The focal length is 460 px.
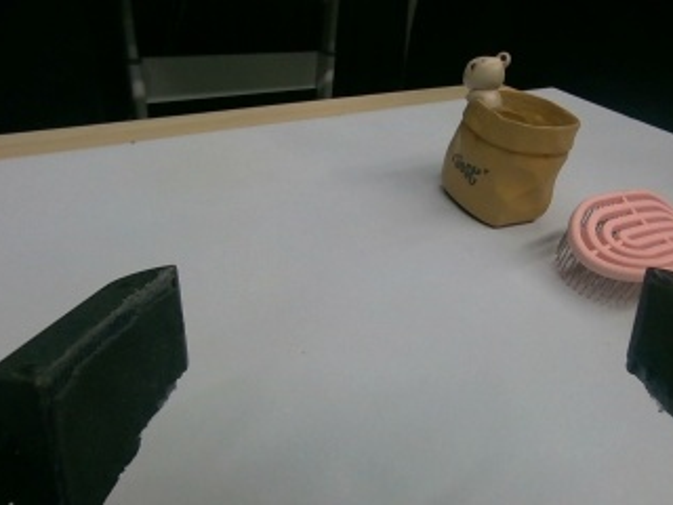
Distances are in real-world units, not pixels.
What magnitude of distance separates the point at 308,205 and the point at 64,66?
1.126m

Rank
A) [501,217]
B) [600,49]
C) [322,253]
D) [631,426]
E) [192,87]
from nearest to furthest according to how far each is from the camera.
[631,426] → [322,253] → [501,217] → [600,49] → [192,87]

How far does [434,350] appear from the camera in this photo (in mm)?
226

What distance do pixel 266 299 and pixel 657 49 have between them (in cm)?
138.0

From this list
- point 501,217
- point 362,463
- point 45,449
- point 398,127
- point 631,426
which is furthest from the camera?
point 398,127

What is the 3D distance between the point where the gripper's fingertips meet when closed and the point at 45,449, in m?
0.078

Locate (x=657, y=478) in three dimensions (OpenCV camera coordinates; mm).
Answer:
(133, 94, 179)

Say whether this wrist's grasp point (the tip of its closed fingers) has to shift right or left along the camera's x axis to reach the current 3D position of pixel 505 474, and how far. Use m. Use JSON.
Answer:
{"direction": "right", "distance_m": 0.050}

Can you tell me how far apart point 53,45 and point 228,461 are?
4.136 feet

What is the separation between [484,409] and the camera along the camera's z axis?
0.655ft

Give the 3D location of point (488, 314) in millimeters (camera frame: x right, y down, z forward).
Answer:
(85, 35, 250)

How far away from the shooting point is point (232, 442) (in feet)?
0.587

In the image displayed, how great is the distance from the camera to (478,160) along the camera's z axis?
12.05 inches

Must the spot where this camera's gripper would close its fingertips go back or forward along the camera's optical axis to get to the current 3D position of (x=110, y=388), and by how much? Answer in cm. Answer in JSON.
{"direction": "back", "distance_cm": 4.8}

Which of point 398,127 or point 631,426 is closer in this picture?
point 631,426

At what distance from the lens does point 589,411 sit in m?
0.203

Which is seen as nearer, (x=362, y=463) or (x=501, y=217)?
(x=362, y=463)

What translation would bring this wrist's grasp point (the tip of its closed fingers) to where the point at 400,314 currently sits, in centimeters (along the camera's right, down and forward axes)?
(1.8, 2.6, 13.1)

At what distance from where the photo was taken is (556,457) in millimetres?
184

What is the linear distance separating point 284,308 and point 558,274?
17.7cm

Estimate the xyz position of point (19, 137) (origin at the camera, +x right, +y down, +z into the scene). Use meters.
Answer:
(-0.260, -0.095, 0.391)

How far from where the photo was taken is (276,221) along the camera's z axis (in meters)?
0.303

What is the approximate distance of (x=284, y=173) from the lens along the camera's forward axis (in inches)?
14.06

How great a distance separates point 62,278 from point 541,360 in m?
0.249

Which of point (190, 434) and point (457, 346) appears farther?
point (457, 346)

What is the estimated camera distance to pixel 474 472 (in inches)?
6.94

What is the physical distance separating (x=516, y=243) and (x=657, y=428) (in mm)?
145
